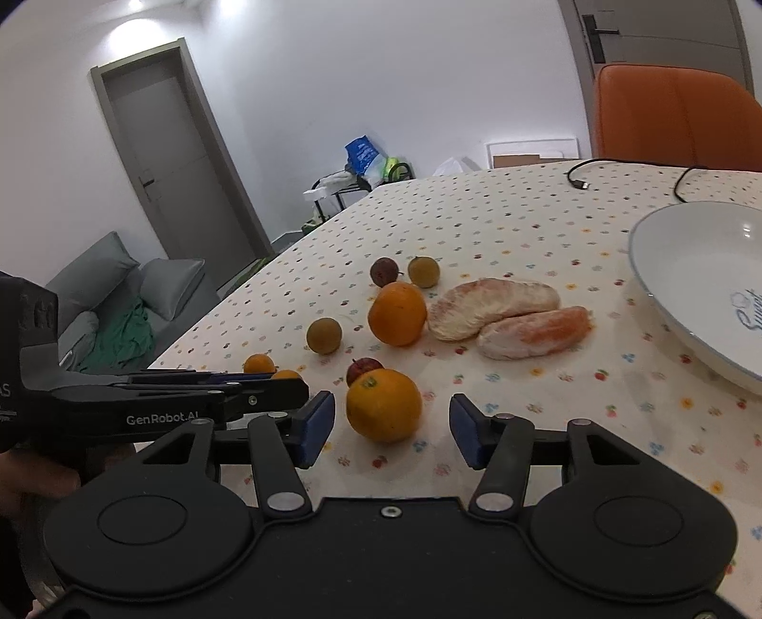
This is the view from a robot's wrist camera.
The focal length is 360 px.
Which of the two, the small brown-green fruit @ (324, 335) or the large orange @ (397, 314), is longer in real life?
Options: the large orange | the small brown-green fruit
the large orange

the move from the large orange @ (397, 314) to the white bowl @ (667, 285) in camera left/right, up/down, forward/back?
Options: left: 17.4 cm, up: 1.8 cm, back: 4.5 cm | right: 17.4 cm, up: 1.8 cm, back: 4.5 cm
right: 17.4 cm, up: 1.8 cm, back: 4.5 cm

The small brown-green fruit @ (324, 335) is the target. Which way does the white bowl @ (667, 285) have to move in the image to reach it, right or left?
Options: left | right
left

